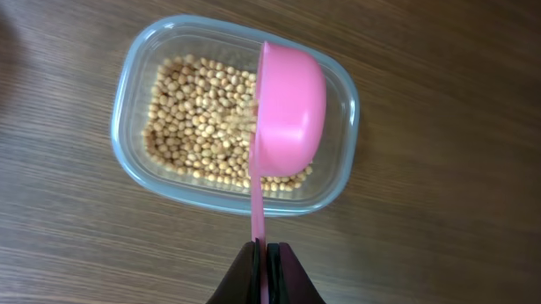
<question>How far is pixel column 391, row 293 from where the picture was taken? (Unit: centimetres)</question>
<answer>29.4 cm</answer>
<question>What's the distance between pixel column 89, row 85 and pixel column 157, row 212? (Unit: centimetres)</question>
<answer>11.7 cm</answer>
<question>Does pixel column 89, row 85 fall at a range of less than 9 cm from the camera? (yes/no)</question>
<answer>no</answer>
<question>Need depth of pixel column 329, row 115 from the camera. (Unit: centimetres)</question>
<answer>22.6 cm</answer>
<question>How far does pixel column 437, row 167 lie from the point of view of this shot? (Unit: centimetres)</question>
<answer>31.4 cm</answer>
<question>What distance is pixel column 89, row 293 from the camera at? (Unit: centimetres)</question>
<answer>22.3 cm</answer>
